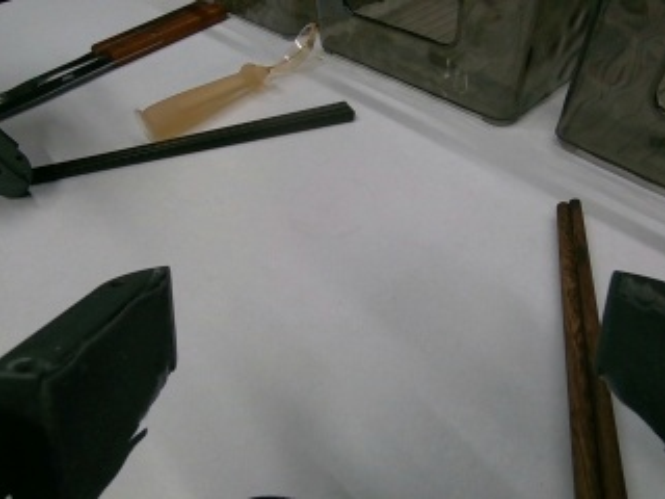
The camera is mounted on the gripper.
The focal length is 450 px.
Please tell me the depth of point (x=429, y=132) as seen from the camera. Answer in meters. It's about 0.231 m away.
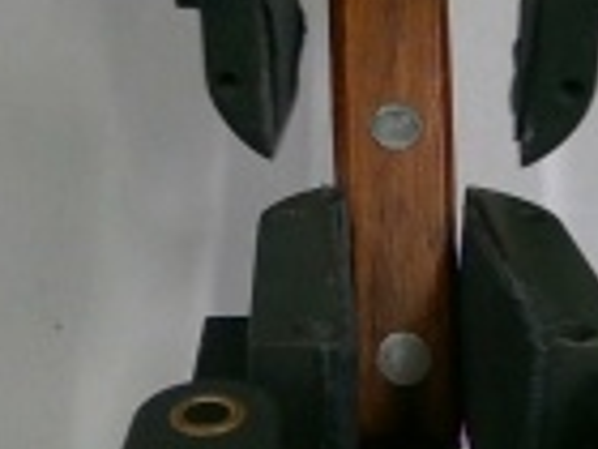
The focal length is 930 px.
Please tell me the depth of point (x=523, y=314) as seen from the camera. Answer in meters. It's about 0.073 m away.
